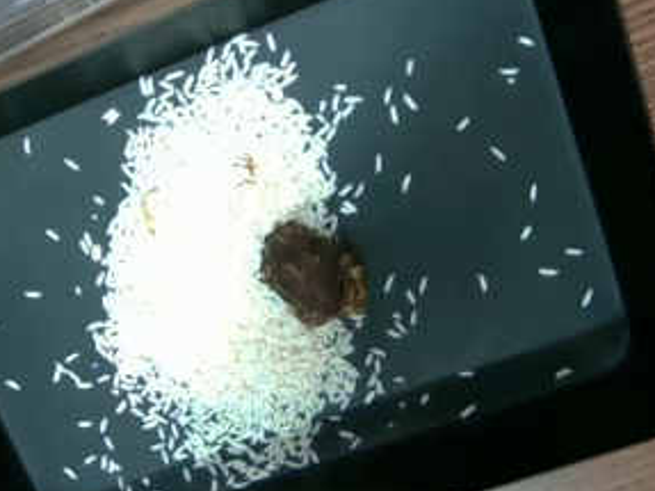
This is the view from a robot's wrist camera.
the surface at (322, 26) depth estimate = 0.267 metres
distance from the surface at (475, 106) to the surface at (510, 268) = 0.061 metres
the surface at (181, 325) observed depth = 0.284 metres
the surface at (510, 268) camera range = 0.286 metres
